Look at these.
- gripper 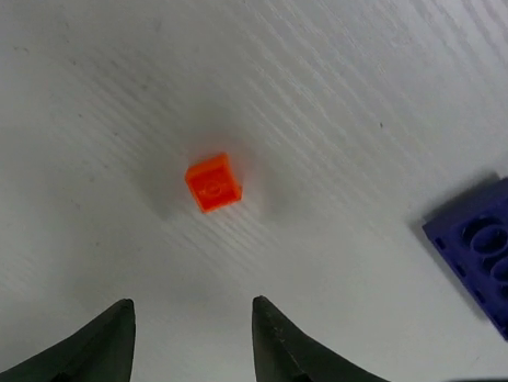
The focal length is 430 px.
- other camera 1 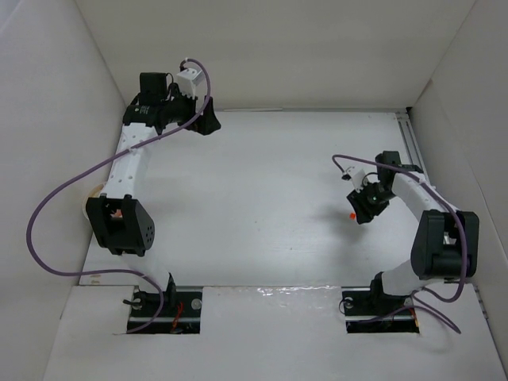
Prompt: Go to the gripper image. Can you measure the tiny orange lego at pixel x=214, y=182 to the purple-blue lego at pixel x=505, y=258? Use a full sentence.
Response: As the crow flies, the tiny orange lego at pixel x=214, y=182 to the purple-blue lego at pixel x=505, y=258 is 4.3 inches.

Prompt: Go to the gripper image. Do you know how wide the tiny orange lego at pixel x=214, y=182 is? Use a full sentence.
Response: To fit around the tiny orange lego at pixel x=214, y=182, the fingers should spread 0.7 inches.

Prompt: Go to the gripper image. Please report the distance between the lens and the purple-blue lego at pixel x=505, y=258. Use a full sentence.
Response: The distance from the camera to the purple-blue lego at pixel x=505, y=258 is 6.0 inches.

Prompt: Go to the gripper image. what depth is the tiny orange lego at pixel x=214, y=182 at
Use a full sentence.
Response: The image puts the tiny orange lego at pixel x=214, y=182 at a depth of 6.1 inches.

